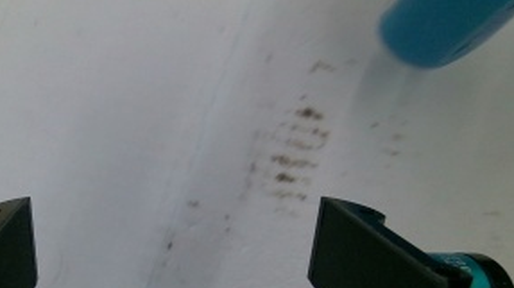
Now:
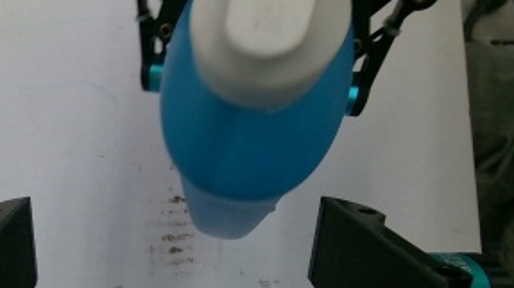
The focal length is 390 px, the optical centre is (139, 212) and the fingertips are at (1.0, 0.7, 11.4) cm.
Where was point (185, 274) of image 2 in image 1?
[288, 213]
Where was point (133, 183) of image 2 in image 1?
[254, 75]
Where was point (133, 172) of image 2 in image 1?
[258, 61]
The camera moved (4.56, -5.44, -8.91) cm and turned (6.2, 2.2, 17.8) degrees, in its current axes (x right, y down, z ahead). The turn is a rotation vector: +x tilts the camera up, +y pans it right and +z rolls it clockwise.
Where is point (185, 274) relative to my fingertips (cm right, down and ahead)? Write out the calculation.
Match in image 1: (288, 213)
Lens distortion: small
With the camera's turn undone = (288, 213) rotated by (-6.2, -2.2, -17.8) degrees = (271, 212)
Disparity in x = 271 - 185 = 86 px
Pixels from centre = 271 - 139 = 132 px
Depth = (focal length * move right - pixels from centre * move ahead) / disparity = (390 * 4.56 - 132 * (-8.91)) / 86 = (1778.4 - (-1176.12)) / 86 = 2954.52 / 86 = 34.4 cm
Right of the camera = (x - centre x) * depth / focal length = (185 - 139) * 34.4 / 390 = 4.1 cm
Down from the camera = (y - centre y) * depth / focal length = (274 - 212) * 34.4 / 390 = 5.5 cm
From the fingertips = (right, down, depth) - fingertips = (4.1, 5.5, 34.4) - (1.0, 0.7, 11.4) = (3.1, 4.8, 23.0) cm
Between the fingers? no
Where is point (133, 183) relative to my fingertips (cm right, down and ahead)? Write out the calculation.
Match in image 1: (254, 75)
Lens distortion: small
With the camera's turn undone = (254, 75) rotated by (-6.2, -2.2, -17.8) degrees = (196, 96)
Disparity in y = 96 - 183 = -87 px
Pixels from centre = 96 - 212 = -116 px
Depth = (focal length * move down - pixels from centre * move ahead) / disparity = (390 * (-5.44) - (-116) * (-8.91)) / (-87) = (-2121.6 - 1033.56) / (-87) = -3155.16 / (-87) = 36.3 cm
Right of the camera = (x - centre x) * depth / focal length = (133 - 139) * 36.3 / 390 = -0.6 cm
Down from the camera = (y - centre y) * depth / focal length = (183 - 212) * 36.3 / 390 = -2.7 cm
From the fingertips = (right, down, depth) - fingertips = (-0.6, -2.7, 36.3) - (1.0, 0.7, 11.4) = (-1.6, -3.4, 24.9) cm
Between the fingers? no
